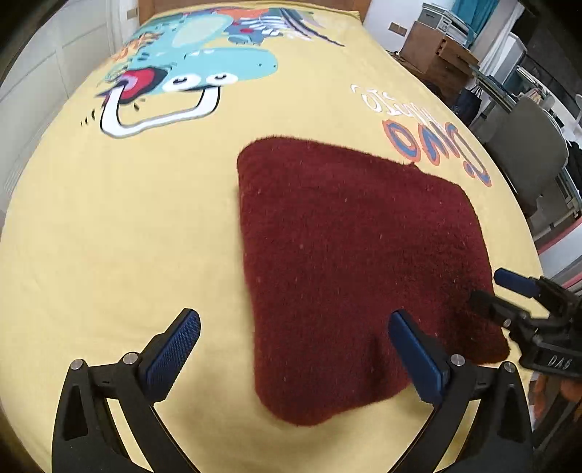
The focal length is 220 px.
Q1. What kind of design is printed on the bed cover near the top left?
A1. It has a colourful cartoon design with a light blue character.

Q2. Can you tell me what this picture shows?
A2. Black robot grippers are positioned around a dark red fuzzy piece of fabric lying on a yellow bed cover with a cartoon print.

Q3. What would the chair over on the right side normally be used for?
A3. It is normally used for sitting on.

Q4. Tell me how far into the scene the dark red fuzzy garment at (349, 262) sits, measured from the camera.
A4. approx. 151 mm

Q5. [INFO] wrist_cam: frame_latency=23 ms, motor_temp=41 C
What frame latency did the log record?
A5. 23 ms

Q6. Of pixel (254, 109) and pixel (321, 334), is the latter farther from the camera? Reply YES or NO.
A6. NO

